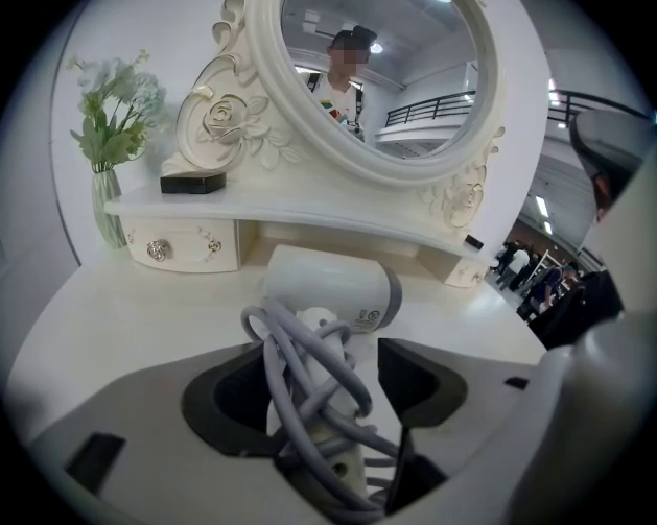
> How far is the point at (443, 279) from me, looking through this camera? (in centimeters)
about 29.7 centimeters
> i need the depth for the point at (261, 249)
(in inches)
about 9.3 inches
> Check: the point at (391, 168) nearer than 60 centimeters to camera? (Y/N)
Y
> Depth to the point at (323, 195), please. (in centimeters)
about 25.8 centimeters
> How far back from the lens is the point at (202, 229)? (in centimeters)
about 13.7 centimeters
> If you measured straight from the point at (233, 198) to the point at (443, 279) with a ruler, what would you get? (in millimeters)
about 398 millimeters
